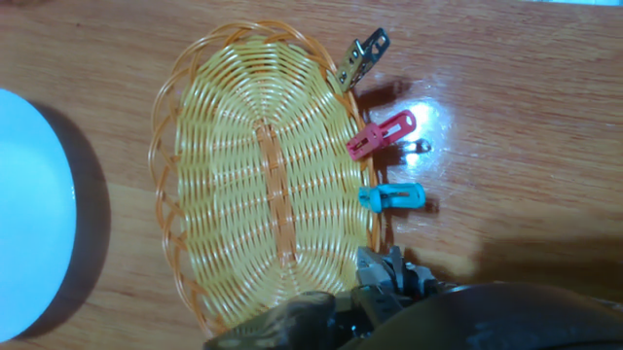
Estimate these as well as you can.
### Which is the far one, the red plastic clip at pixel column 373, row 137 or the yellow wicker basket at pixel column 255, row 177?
the yellow wicker basket

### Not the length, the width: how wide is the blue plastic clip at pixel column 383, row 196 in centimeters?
about 1.3 centimetres

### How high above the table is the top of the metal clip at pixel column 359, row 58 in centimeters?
about 8.7 centimetres

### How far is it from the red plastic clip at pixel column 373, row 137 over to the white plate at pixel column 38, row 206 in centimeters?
about 30.0 centimetres

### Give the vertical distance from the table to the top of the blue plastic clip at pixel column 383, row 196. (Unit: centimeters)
about 7.6 centimetres

